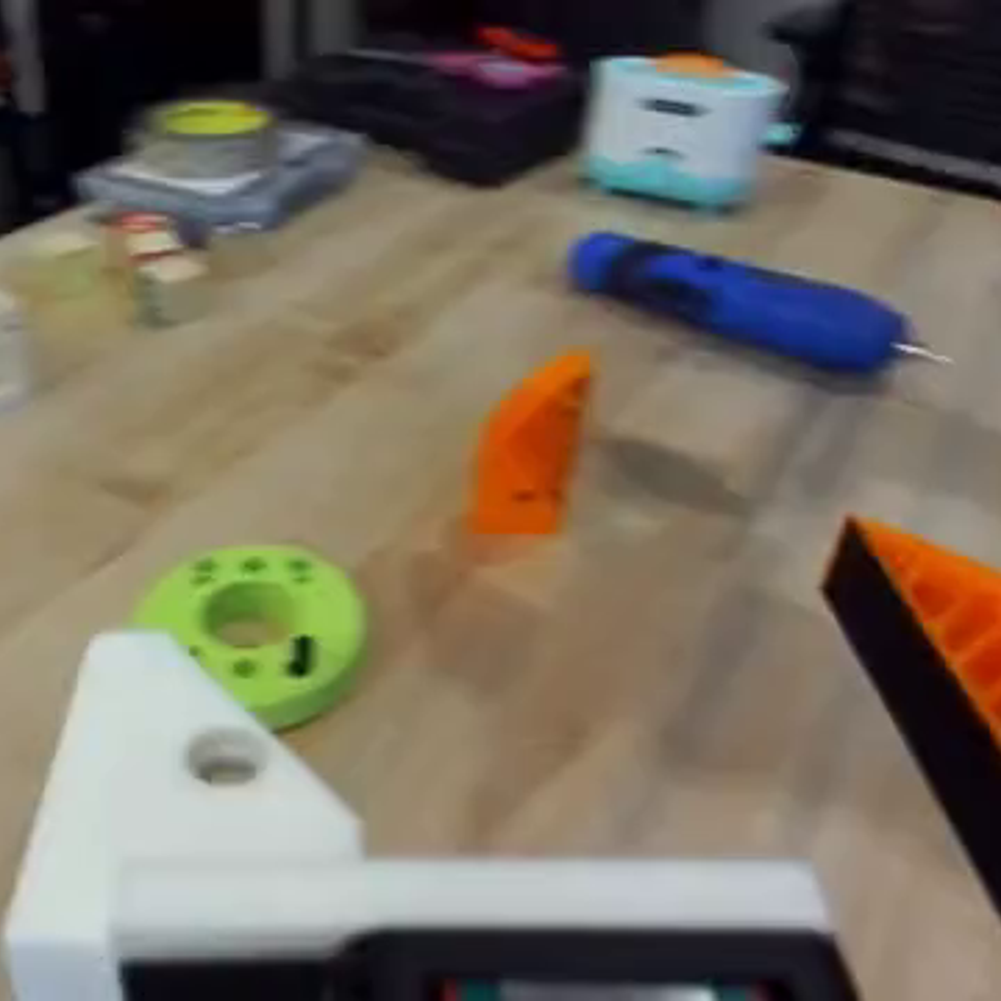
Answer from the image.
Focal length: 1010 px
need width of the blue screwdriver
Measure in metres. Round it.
About 0.05 m
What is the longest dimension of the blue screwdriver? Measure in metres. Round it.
About 0.22 m
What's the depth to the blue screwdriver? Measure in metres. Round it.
About 0.59 m
